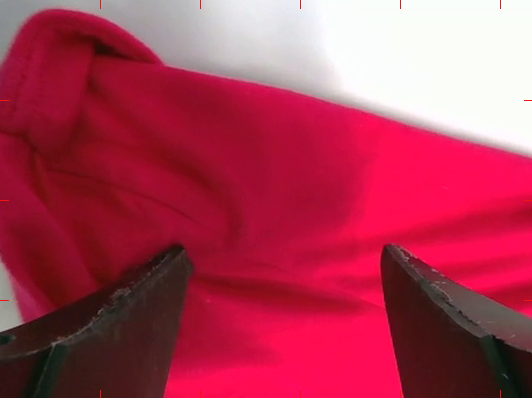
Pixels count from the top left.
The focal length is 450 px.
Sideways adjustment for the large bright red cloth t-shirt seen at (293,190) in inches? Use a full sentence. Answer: The off-center distance of the large bright red cloth t-shirt seen at (293,190) from the gripper centerline is 0.2 in to the right.
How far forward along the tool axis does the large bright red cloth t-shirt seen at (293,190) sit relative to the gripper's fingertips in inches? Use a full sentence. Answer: Measured along the approach axis, the fingertips are short of the large bright red cloth t-shirt seen at (293,190) by 0.9 in.
